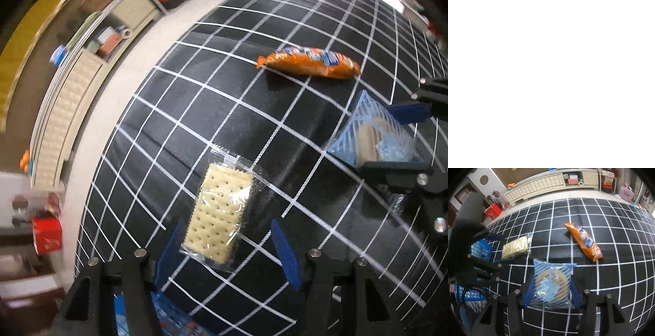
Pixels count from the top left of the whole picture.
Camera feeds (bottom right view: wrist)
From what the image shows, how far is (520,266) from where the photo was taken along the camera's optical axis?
0.634ft

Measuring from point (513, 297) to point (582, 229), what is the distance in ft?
0.586

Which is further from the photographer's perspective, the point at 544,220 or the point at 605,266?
the point at 544,220

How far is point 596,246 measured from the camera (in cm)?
14.7

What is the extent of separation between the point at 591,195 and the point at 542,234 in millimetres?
1217

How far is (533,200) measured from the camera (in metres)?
1.121

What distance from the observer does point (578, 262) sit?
15.5 cm

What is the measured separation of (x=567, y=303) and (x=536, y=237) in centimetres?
17.7

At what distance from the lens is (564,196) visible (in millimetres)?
942

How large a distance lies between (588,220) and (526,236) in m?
0.183

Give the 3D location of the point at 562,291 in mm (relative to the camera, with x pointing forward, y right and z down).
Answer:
(95, 13, 47)

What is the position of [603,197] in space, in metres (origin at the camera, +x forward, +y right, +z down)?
(0.746, 0.784, -0.878)

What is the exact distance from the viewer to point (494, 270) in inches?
4.62

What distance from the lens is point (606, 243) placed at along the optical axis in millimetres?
148

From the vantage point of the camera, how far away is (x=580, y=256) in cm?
15.8

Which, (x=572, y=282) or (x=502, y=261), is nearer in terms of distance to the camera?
(x=572, y=282)

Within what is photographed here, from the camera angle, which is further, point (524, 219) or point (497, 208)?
point (497, 208)
